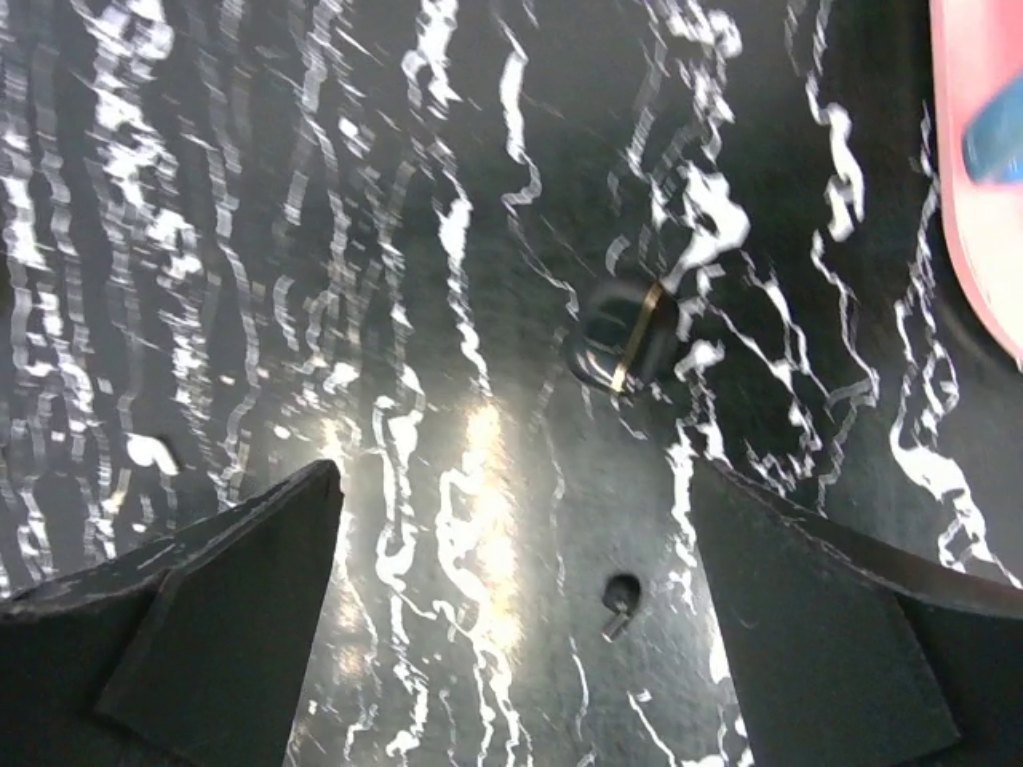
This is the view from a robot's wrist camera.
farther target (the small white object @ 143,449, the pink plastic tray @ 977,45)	small white object
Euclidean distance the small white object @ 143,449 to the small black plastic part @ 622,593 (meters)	0.314
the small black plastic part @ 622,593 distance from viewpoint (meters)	0.305
